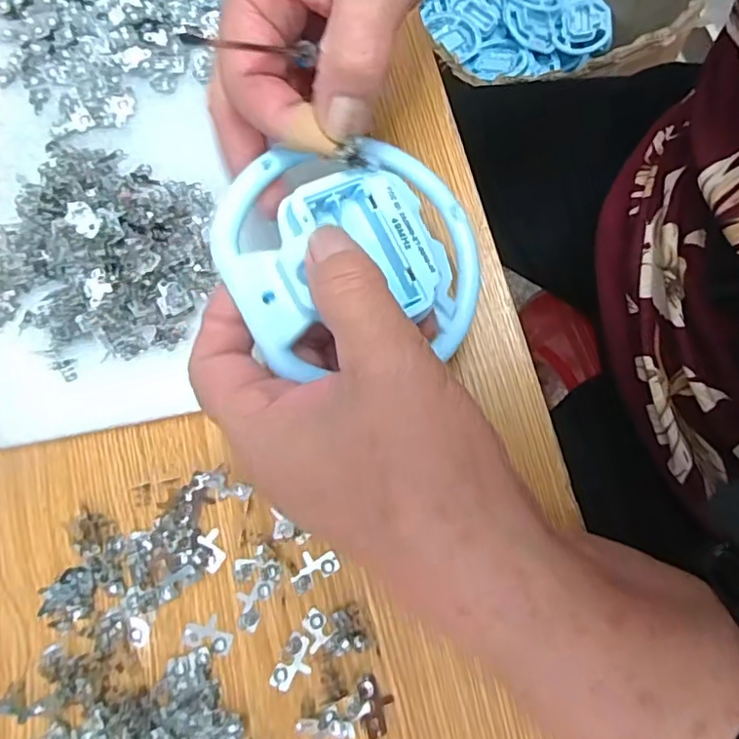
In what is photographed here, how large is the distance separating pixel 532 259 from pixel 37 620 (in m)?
0.479

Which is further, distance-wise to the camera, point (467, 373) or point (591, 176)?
point (591, 176)

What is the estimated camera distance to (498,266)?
0.271 m

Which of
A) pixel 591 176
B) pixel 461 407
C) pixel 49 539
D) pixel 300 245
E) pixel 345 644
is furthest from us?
pixel 591 176

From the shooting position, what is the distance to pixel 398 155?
0.231m

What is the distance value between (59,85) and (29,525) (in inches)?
8.69

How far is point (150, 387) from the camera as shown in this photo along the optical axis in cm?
28.4

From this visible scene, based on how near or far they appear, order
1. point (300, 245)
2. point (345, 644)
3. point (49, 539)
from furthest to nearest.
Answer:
point (49, 539)
point (345, 644)
point (300, 245)

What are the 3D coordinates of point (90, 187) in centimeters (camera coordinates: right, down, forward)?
(-13.3, -9.3, 29.5)

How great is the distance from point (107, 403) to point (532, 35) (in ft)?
2.988

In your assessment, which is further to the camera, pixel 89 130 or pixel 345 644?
pixel 89 130

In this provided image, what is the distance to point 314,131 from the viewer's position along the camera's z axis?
198mm

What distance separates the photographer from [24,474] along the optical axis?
0.975 feet

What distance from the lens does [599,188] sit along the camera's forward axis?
54.7 centimetres

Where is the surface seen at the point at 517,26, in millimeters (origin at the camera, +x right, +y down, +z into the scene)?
(249, -578, 868)

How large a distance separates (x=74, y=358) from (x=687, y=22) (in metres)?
0.737

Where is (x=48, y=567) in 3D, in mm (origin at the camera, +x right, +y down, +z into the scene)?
(-133, 79, 288)

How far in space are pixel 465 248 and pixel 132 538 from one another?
190 mm

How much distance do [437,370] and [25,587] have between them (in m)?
0.221

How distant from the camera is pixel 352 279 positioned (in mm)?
176

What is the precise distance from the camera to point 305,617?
26.7 cm

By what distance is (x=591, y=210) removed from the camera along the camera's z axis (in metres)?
0.555

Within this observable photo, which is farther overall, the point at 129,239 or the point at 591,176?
the point at 591,176
